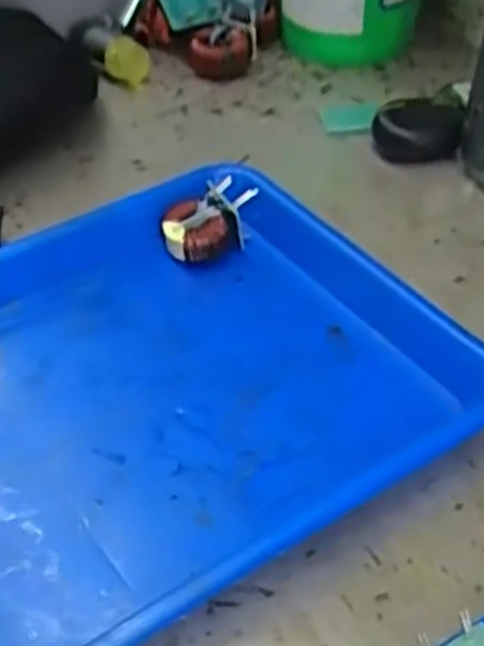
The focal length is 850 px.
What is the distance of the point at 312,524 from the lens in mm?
349

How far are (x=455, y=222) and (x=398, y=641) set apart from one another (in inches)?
11.31

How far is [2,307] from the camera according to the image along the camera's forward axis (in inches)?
19.31

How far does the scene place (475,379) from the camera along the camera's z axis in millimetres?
418

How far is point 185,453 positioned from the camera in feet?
1.355

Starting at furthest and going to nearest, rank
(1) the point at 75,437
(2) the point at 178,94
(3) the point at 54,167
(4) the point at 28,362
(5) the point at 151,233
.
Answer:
(2) the point at 178,94 → (3) the point at 54,167 → (5) the point at 151,233 → (4) the point at 28,362 → (1) the point at 75,437

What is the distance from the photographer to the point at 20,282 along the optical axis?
49.3cm

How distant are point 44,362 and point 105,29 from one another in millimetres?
341

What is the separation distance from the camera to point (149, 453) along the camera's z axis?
412 mm

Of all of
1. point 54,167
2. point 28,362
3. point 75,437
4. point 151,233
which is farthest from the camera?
point 54,167

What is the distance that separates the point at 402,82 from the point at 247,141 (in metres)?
0.129

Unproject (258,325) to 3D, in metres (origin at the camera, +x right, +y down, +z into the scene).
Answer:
(0.009, 0.002, 0.471)

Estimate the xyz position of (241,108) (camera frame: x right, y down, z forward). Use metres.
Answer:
(-0.001, -0.154, 0.647)

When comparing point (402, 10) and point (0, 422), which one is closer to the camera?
point (0, 422)

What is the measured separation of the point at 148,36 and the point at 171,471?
0.428 metres

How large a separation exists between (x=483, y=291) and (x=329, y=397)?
0.422 ft

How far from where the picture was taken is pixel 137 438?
0.418 metres

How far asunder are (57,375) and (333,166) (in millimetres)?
243

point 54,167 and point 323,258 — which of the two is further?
point 54,167

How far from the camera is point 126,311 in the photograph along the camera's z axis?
48.9cm

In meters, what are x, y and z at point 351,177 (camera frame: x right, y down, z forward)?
(0.071, -0.093, 0.577)

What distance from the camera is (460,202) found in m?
0.558
